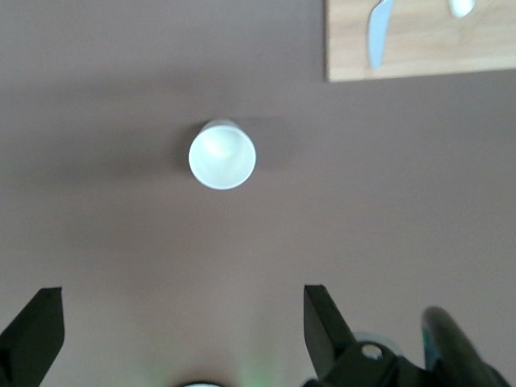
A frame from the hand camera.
The distance separating the cup seen at [223, 155] from the fingertips is 38.7 cm.
